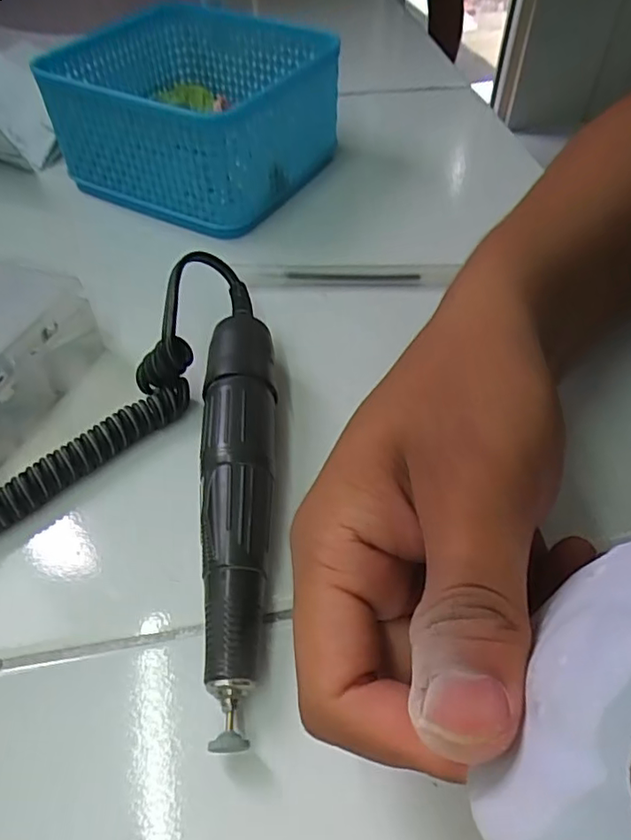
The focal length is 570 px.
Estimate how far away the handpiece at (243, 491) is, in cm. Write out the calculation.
Edge pixels: (240, 283), (237, 751)
Real size ≈ 16.8 cm
Size in pixels = √((240 − 237)² + (751 − 283)²) = 468 px
Depth = focal length × real size ÷ size in pixels = 570 × 16.8 ÷ 468 = 20.5 cm
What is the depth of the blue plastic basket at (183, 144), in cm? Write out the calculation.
Edge pixels: (30, 71), (339, 71)
Real size ≈ 18.0 cm
Size in pixels = 339 − 30 = 309 px
Depth = focal length × real size ÷ size in pixels = 570 × 18.0 ÷ 309 = 33.2 cm
